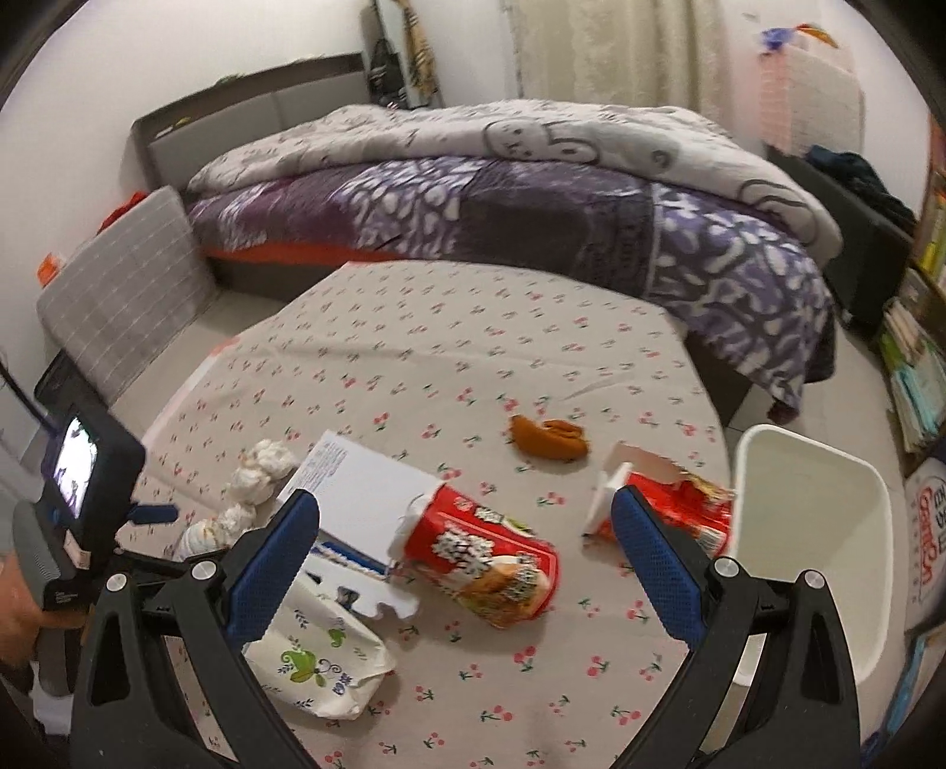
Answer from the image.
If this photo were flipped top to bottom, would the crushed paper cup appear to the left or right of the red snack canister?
left
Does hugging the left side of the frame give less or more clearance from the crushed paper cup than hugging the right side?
less
